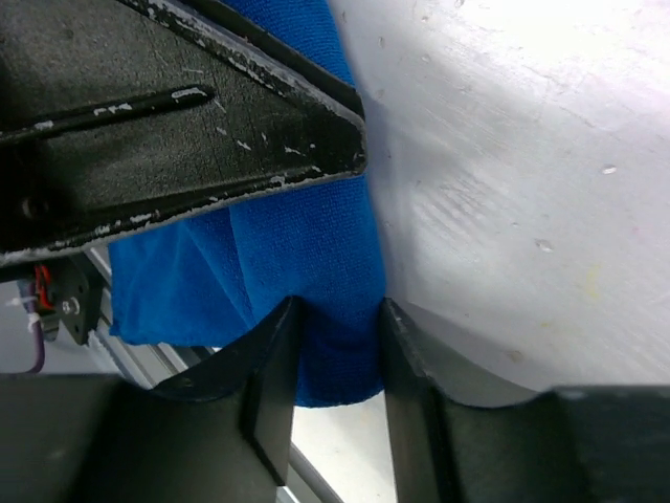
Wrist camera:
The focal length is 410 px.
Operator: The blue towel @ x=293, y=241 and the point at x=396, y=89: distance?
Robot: Estimated: 5.9 centimeters.
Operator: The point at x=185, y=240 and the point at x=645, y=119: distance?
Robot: Estimated: 17.6 centimeters.
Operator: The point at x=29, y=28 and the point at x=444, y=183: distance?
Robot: Estimated: 10.7 centimeters.
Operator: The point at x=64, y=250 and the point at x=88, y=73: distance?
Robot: Estimated: 3.6 centimeters.
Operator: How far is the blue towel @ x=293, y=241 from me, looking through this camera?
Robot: 13.3 centimeters.
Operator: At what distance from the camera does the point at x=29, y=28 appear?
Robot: Its depth is about 7.5 centimeters.
